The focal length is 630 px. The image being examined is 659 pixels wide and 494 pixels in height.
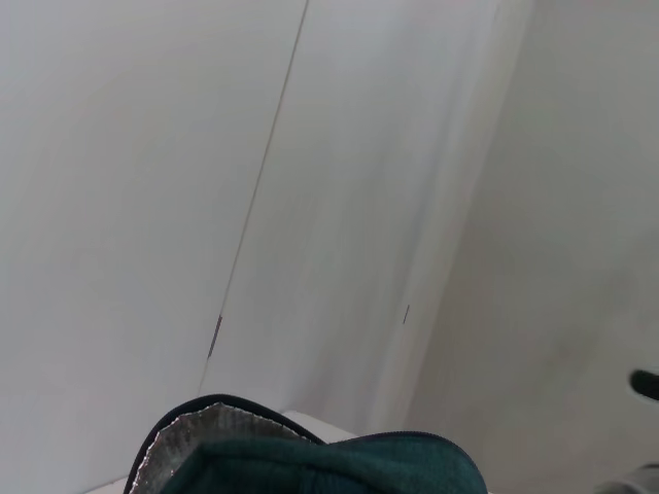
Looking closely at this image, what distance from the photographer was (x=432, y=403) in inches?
62.50

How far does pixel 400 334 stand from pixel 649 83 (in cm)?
82.8

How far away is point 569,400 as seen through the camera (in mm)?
1470

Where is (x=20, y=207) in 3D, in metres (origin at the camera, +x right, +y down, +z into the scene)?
(-0.176, -0.025, 0.368)

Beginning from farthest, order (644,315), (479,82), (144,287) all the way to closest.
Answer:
1. (644,315)
2. (479,82)
3. (144,287)

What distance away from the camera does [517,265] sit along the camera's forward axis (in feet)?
5.020

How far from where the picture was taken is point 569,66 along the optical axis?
1515 millimetres

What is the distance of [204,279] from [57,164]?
0.205 m

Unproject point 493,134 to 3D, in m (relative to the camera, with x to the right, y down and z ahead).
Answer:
(0.424, -0.288, 1.564)

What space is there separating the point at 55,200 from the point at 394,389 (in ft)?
3.617

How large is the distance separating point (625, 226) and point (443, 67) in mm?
709

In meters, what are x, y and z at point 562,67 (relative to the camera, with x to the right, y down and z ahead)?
(0.576, -0.439, 1.521)

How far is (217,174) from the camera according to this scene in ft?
1.752

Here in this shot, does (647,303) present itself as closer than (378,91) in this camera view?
No

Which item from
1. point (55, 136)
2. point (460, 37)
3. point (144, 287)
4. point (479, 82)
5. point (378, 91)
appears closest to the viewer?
point (55, 136)

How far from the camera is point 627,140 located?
1460 millimetres

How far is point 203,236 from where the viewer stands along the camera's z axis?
1.778ft

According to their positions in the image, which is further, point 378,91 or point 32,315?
point 378,91

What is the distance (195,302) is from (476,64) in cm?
85.1

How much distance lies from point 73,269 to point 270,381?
0.386 meters

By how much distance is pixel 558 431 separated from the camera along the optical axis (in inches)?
58.09

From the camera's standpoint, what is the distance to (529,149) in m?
1.536

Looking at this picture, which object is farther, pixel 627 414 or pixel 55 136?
pixel 627 414
